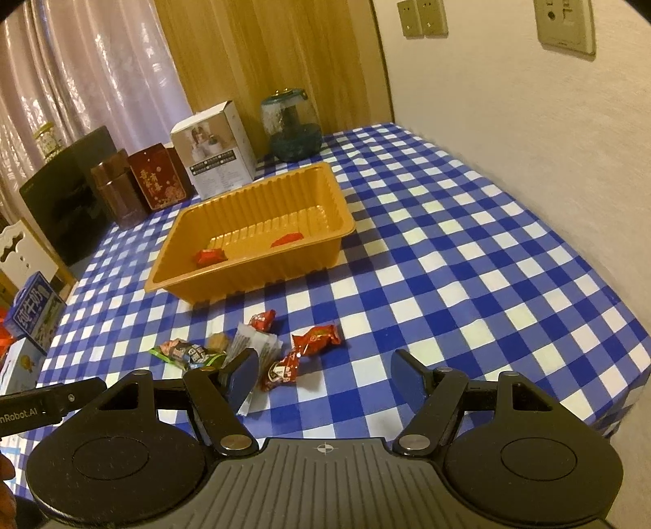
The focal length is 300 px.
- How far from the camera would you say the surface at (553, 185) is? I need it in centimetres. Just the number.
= 30.4
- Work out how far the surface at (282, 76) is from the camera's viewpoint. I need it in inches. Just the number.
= 24.2
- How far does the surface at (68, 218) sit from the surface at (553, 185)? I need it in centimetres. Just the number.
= 126.3
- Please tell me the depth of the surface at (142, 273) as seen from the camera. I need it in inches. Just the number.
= 19.0
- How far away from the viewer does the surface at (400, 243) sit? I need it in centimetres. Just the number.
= 38.0
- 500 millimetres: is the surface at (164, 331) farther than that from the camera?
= No
